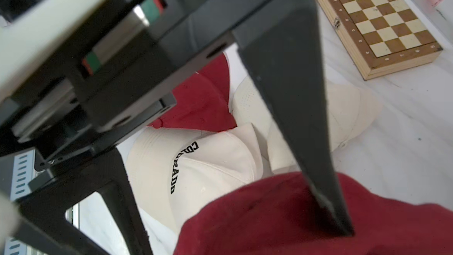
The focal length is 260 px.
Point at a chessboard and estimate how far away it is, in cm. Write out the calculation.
Pixel: (388, 41)
Endpoints: (340, 38), (404, 0)
Apparent span = √((404 - 340)² + (38 - 0)²) = 74 px
Real span ≈ 13.0 cm
Depth = focal length · real span / apparent span = 260 · 13.0 / 74 = 45.7 cm
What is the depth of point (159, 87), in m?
0.07
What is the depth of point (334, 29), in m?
0.51
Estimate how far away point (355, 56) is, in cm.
45.7
